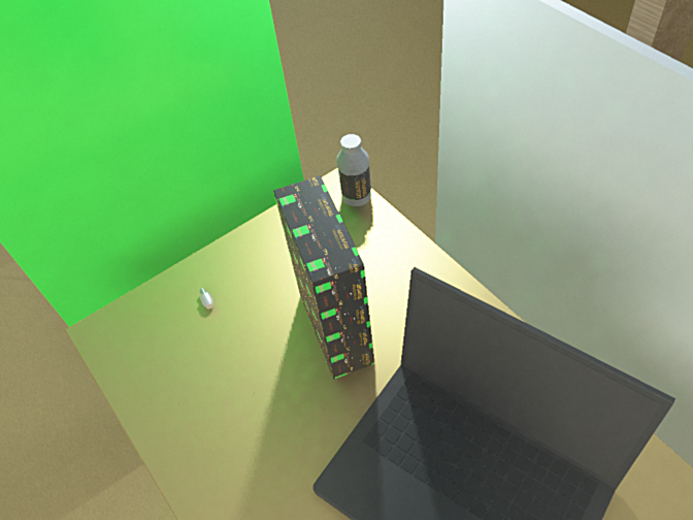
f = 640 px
Operator: quick q: the box at [327, 274] farther from cam than the bottle at [354, 171]?
Robot: no
Operator: quick q: the spot at pixel [394, 374] farther from cam than the spot at pixel [575, 511]?
Robot: yes
Operator: quick q: the spot at pixel [59, 162] farther from cam than the laptop at [490, 422]?
Robot: yes
Operator: quick q: the spot at pixel [475, 403] farther from cam than the spot at pixel [157, 114]?
Robot: no
Operator: quick q: the spot at pixel [462, 434] farther from cam than the spot at pixel [274, 239]?
Robot: no
